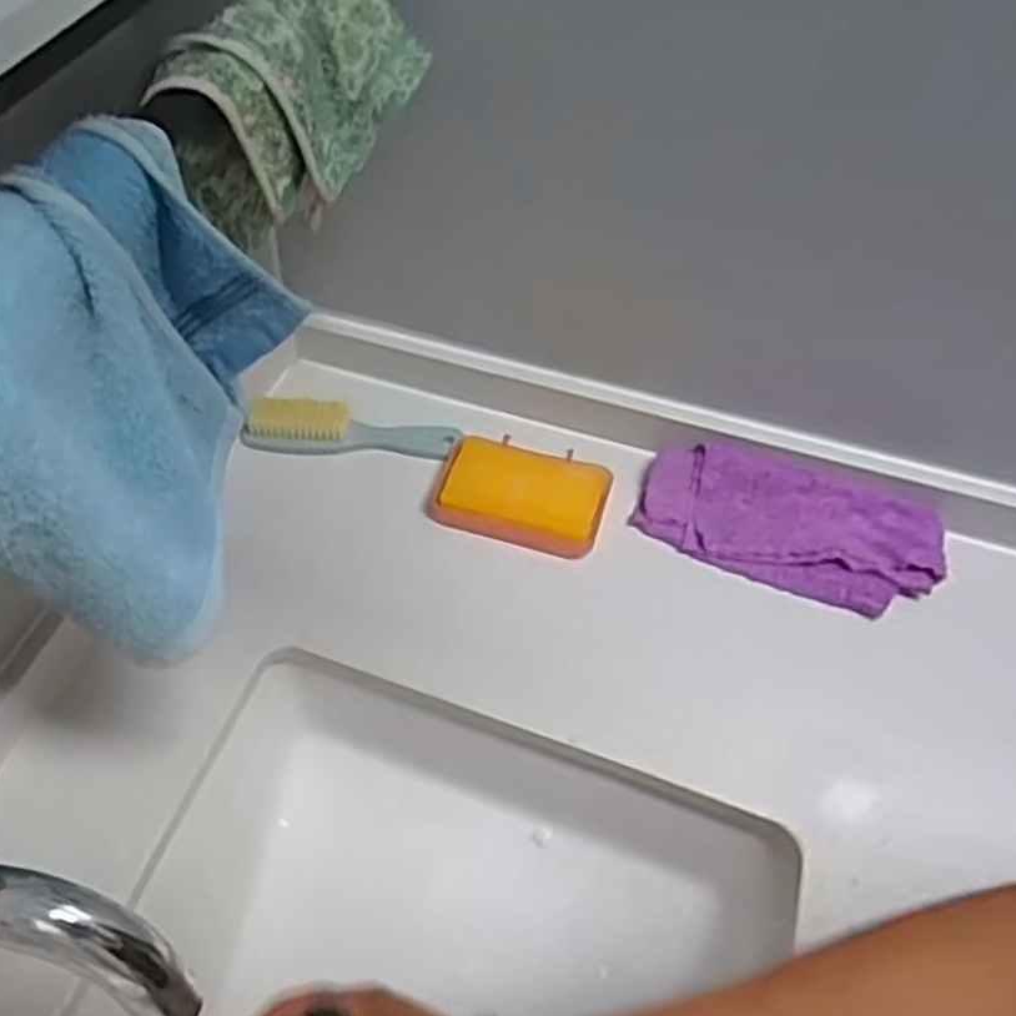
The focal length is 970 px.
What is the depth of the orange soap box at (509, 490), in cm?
68.6
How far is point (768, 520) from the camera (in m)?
0.65
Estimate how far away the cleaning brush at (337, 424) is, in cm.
73.3
